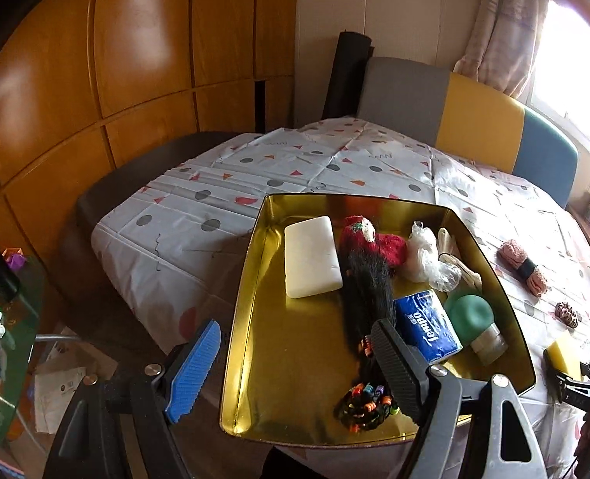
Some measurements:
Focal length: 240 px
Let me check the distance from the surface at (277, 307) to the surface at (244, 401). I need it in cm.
10.4cm.

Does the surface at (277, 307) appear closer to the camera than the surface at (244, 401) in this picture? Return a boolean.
False

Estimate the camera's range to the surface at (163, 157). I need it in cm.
59.9cm.

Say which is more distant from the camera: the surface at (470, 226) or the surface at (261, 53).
The surface at (261, 53).

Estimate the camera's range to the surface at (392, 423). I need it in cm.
14.6cm.

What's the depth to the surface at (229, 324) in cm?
22.0cm.

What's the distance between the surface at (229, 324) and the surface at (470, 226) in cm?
43.9cm.

